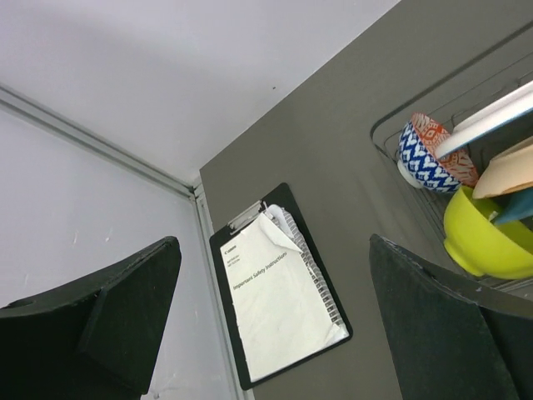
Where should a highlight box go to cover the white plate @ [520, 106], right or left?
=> right
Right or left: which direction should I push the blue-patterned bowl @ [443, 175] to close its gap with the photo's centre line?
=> left
